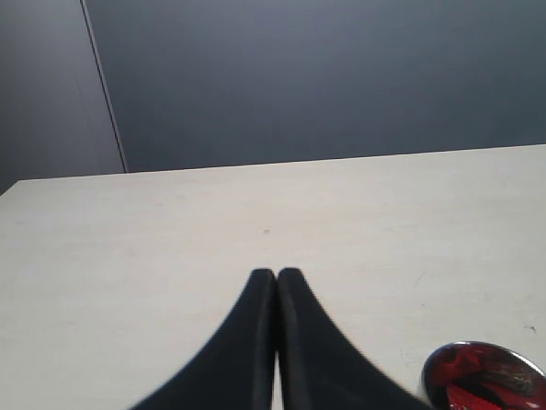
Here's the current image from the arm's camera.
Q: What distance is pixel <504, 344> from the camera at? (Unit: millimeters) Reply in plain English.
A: Relative to the camera, pixel <504, 344> sits at a depth of 376 mm.
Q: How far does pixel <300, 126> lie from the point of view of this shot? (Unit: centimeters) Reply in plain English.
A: Pixel <300, 126> has a depth from the camera of 97.9 cm.
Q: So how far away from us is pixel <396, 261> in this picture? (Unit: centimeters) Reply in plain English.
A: From the viewpoint of this photo, pixel <396, 261> is 48.4 cm away.
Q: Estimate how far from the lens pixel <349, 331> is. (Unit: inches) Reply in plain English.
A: The camera is separated from pixel <349, 331> by 16.0 in.
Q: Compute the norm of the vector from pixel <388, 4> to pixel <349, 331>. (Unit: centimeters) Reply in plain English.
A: Measured in 3D, the distance from pixel <388, 4> to pixel <349, 331> is 69.0 cm.
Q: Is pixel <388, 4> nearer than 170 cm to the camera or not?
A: yes
